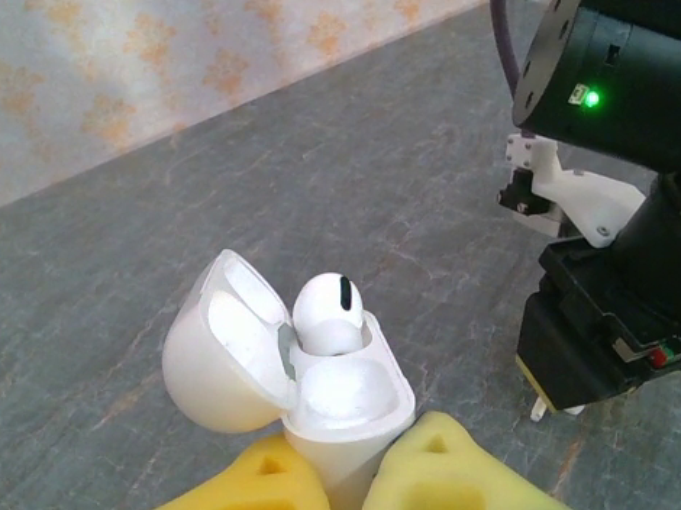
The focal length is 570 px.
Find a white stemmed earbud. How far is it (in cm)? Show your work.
Pixel: (328, 304)
Endpoints: (293, 314), (362, 314)
Size in pixels = 362 − 293 = 69 px
Real size ≈ 1.4 cm
Distance = focal length × real size / size in pixels = 570 × 1.4 / 69 = 11.6 cm
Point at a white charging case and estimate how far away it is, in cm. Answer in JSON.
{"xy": [238, 373], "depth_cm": 8.1}
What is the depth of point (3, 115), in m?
0.54
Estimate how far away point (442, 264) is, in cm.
42.8
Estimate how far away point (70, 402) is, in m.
0.37
